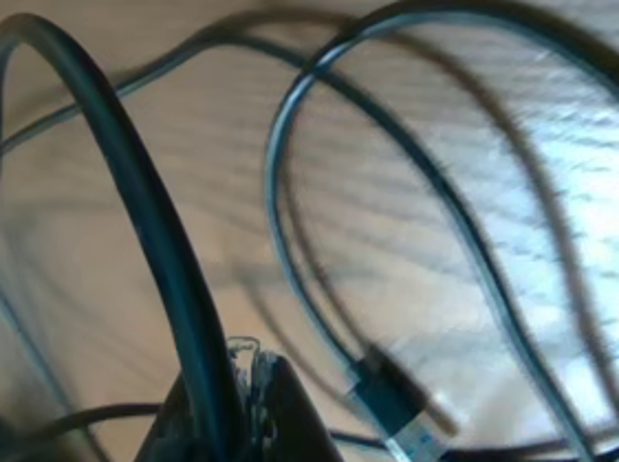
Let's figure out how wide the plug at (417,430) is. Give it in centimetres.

about 1.7 centimetres

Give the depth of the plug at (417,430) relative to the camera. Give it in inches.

about 8.3 inches

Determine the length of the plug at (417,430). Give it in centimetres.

about 3.6 centimetres

